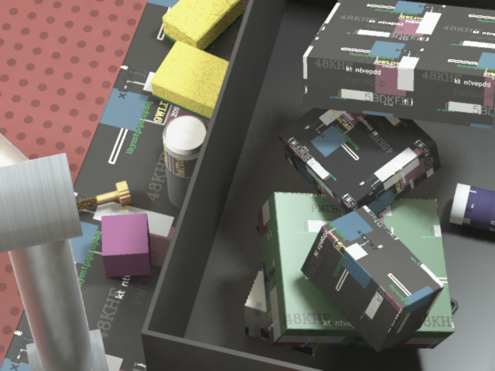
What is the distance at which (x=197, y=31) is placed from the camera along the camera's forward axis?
2063 mm

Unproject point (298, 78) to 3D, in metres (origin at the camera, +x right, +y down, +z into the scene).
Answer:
(0.064, -0.133, 2.069)

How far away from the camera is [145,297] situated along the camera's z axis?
1917 mm

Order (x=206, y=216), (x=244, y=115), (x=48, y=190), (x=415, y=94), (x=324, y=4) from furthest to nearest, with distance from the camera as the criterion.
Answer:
(x=324, y=4), (x=244, y=115), (x=206, y=216), (x=415, y=94), (x=48, y=190)

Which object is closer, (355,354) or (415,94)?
(415,94)

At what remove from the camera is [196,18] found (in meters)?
2.074

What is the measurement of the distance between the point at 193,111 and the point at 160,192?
0.118 m

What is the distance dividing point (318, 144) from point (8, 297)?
1042mm

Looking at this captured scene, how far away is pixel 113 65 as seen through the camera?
295.0 centimetres

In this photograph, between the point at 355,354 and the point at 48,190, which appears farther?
the point at 355,354

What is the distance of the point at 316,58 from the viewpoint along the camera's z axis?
5.732ft

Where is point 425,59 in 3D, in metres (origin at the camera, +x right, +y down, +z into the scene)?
(0.186, -0.131, 1.736)

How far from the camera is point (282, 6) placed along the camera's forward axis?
6.869ft

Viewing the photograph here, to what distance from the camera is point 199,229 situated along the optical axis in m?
1.830

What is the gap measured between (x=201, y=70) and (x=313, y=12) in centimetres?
18.2

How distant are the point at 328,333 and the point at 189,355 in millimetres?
171

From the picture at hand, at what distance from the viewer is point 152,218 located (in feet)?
6.467
